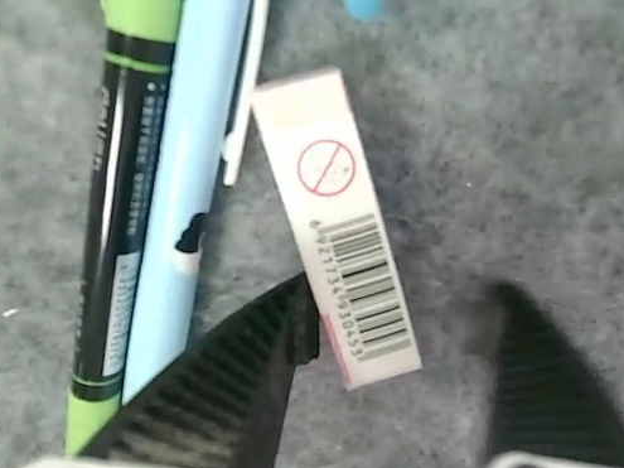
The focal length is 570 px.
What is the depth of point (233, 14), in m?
0.10
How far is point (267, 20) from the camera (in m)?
0.10
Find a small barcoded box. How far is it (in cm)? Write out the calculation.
Pixel: (335, 221)
Edges: (296, 240), (381, 215)
Size in the image = √((381 - 296)² + (240 - 215)²) = 89 px
Real size ≈ 1.7 cm
Distance = focal length · real size / size in the image = 570 · 1.7 / 89 = 10.9 cm
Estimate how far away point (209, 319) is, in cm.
12.3
